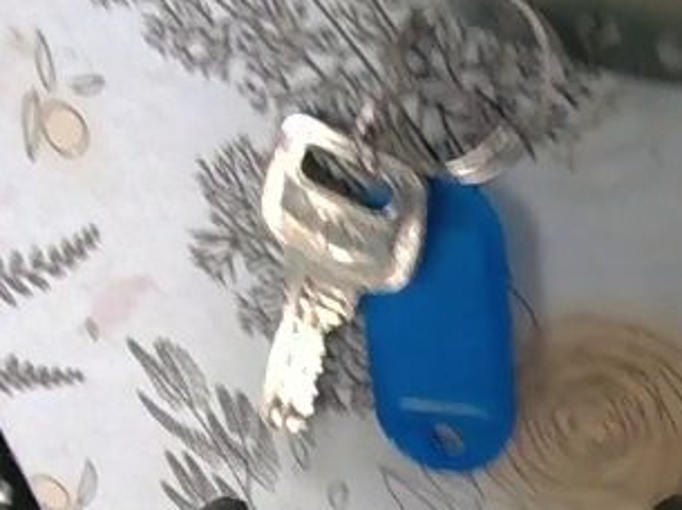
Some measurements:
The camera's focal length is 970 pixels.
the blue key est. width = 22mm
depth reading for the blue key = 139mm
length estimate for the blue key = 43mm
